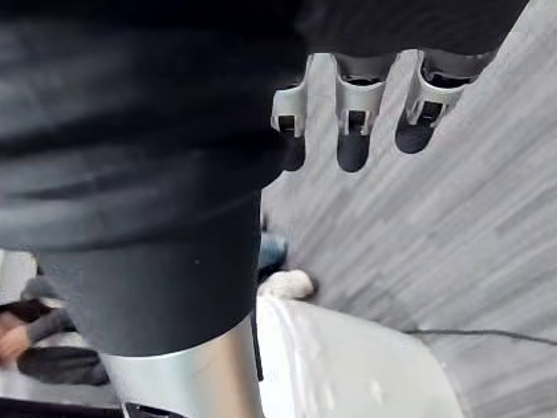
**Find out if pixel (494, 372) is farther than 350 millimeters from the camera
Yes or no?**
yes

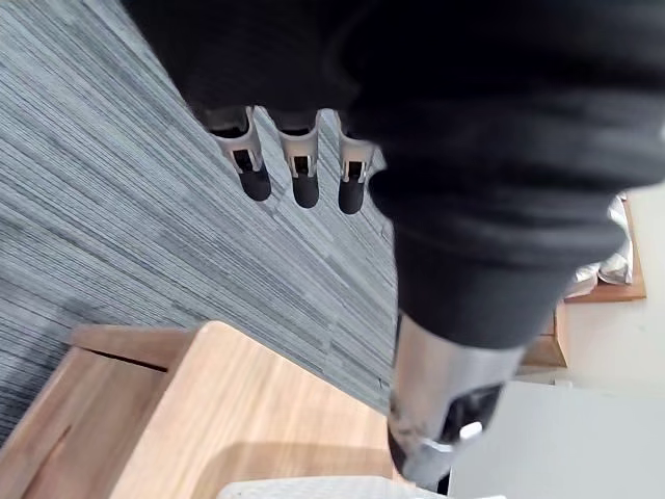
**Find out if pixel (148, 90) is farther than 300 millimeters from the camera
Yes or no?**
yes

